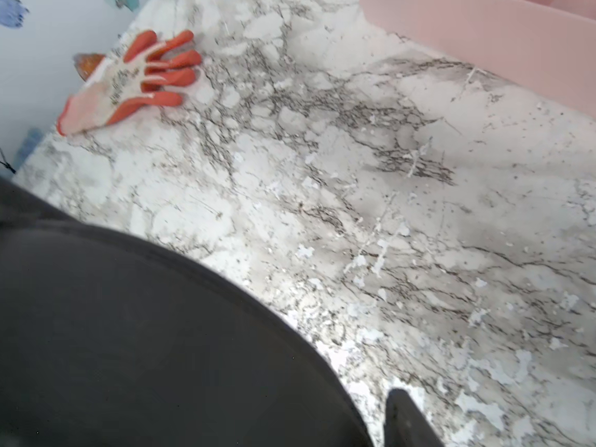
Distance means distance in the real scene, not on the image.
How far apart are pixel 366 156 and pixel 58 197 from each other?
40.7 centimetres

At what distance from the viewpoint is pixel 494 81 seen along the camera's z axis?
0.28 metres

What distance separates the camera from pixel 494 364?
0.21 meters

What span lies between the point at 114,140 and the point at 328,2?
0.31 metres

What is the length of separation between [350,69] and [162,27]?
32.4 centimetres

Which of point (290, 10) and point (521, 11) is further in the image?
point (290, 10)

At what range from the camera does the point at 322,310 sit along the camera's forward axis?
270 millimetres

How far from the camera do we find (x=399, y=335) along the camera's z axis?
0.795ft

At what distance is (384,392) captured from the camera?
0.23m

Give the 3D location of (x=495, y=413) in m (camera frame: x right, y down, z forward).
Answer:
(0.117, 0.105, 0.207)

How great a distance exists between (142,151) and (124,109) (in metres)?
0.07

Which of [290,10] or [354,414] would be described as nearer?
[354,414]

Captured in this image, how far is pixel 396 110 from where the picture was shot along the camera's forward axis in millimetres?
303

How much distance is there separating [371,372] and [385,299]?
47mm

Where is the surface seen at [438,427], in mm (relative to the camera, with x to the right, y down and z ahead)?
(87, 117, 216)

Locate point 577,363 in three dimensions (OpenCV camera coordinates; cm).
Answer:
(16.1, 7.5, 20.0)

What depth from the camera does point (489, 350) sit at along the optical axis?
0.717 ft

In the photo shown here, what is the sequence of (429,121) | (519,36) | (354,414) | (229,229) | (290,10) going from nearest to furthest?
1. (354,414)
2. (519,36)
3. (429,121)
4. (229,229)
5. (290,10)

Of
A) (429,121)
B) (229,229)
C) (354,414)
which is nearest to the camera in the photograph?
(354,414)

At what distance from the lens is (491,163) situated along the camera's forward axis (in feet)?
0.84

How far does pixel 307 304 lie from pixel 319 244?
0.05 metres

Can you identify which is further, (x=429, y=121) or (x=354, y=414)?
(x=429, y=121)

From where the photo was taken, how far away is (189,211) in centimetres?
36.0
